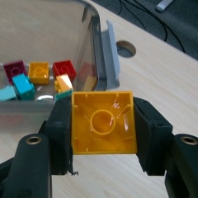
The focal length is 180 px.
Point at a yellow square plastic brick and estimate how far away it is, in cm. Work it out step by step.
Location: (103, 122)
Endpoints: (103, 92), (104, 154)
Apparent span = sqrt((104 - 103)^2 + (154 - 92)^2) = 62 px
Actual span: about 2.9 cm
Depth = focal length * actual span / apparent span = 180 * 2.9 / 62 = 8.4 cm
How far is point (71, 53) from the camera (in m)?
0.306
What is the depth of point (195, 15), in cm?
160.2
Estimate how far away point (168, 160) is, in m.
0.069
